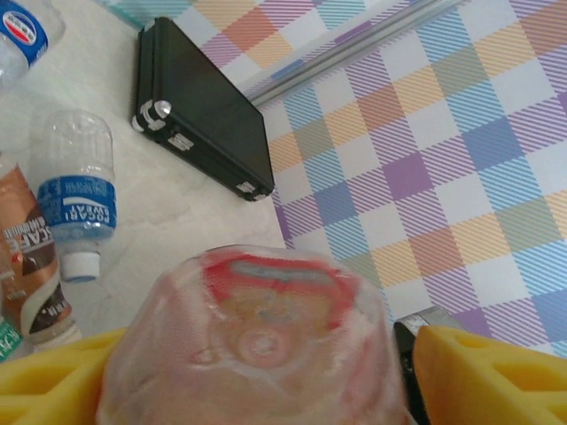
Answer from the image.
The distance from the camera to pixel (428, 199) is 0.755 m.
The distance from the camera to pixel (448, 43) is 0.755 m.
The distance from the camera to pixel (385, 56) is 0.813 m.
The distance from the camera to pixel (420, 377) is 0.089 m.
